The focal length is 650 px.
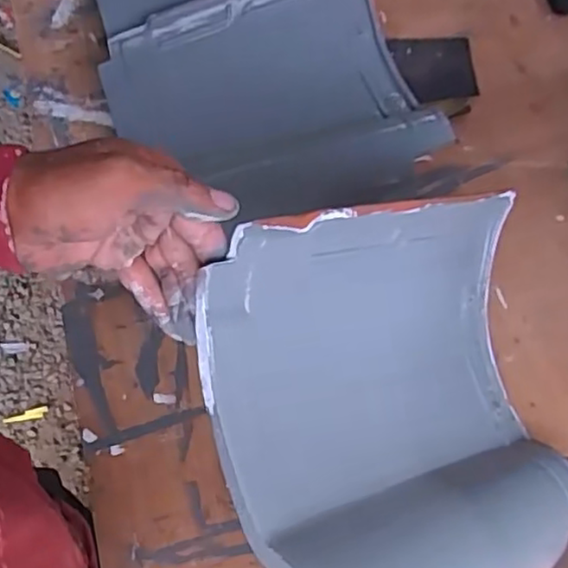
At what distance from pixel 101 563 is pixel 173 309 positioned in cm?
27.9

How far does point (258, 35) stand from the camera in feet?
2.611

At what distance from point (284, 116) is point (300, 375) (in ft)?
1.634

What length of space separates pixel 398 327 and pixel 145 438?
25.9cm

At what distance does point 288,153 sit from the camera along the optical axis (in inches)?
28.09

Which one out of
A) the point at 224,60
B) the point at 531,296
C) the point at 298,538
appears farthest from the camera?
the point at 224,60

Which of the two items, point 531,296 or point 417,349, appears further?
point 531,296

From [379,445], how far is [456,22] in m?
0.587

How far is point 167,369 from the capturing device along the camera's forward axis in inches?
24.68

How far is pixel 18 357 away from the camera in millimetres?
1470

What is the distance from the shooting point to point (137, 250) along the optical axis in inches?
15.48

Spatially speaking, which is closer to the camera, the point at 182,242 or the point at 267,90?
the point at 182,242

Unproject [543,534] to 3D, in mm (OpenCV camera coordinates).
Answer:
(191, 189, 486)

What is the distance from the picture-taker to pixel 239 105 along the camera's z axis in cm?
83.2

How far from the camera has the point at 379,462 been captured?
0.446 meters

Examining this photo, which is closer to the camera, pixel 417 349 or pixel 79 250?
pixel 79 250

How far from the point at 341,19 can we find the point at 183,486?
0.548 m

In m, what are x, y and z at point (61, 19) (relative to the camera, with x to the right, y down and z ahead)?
(-0.289, -0.331, 0.874)

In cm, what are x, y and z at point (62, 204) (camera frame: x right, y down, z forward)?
(-10.7, -3.7, 31.2)

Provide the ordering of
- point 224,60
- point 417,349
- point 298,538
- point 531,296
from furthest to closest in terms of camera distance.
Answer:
1. point 224,60
2. point 531,296
3. point 417,349
4. point 298,538

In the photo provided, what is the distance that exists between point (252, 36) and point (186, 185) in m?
0.510

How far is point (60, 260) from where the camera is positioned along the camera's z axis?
35.6 cm

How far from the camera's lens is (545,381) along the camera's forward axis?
0.623 m
